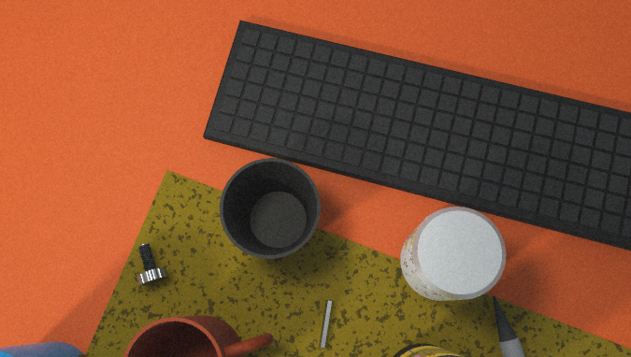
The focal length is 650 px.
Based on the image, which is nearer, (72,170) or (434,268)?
(434,268)

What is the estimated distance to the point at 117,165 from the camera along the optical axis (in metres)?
0.66

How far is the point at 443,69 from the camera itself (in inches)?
25.55

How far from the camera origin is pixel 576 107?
633 millimetres

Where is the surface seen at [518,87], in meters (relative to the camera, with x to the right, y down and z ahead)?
(0.199, -0.090, 0.642)

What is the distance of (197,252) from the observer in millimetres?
636

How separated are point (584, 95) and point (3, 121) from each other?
598 millimetres

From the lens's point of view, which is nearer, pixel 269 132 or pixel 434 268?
pixel 434 268

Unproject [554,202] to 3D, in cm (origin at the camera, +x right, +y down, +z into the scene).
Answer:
(22.4, 2.2, 61.7)

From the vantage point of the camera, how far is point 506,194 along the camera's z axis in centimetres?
62.0

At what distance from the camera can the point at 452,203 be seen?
630mm

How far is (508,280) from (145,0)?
0.47 m

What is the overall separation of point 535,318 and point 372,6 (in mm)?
350

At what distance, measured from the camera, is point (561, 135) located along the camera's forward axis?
628 millimetres

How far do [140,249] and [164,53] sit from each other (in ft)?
0.69

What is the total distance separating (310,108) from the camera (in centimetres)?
64.3

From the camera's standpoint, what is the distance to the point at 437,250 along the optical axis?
51.9 cm

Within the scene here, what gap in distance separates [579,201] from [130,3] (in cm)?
50.1

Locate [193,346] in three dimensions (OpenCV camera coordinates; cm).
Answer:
(-11.6, 15.9, 61.5)

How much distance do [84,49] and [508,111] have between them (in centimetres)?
44.3
